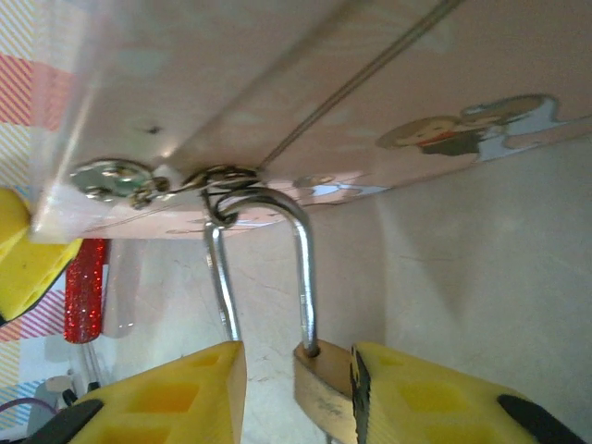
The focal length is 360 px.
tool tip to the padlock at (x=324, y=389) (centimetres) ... 1.3
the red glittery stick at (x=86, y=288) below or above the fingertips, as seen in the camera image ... above
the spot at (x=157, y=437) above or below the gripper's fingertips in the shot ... below
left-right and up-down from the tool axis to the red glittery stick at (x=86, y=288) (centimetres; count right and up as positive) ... [-23.8, -17.7]
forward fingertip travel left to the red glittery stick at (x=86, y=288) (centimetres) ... 26.9
